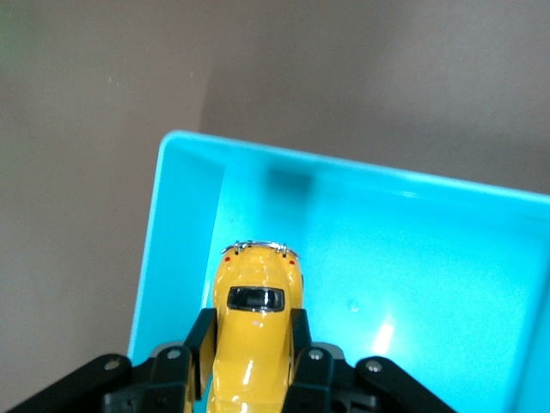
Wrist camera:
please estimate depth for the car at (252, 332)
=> 0.141 meters
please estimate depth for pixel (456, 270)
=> 0.291 meters
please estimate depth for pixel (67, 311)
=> 0.385 meters
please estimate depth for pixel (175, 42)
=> 0.339 meters
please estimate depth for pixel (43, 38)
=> 0.375 meters
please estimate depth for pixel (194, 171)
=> 0.282 meters
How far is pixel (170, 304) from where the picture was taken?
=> 0.277 meters
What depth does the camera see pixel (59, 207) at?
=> 0.381 meters
